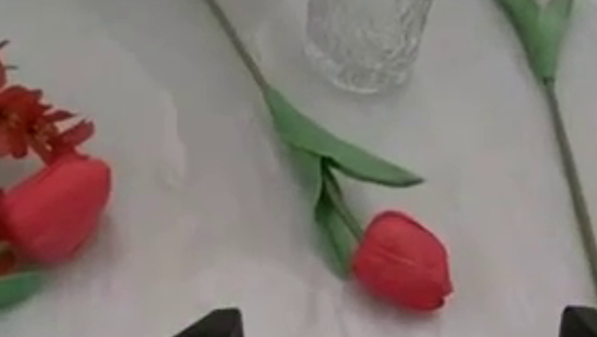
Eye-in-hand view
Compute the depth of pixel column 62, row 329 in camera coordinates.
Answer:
0.270 m
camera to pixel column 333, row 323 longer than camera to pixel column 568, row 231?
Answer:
no
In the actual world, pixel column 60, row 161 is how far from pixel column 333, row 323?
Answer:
0.129 m
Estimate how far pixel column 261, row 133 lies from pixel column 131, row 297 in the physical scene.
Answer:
0.110 m
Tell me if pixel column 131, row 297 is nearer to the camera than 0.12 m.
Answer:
no
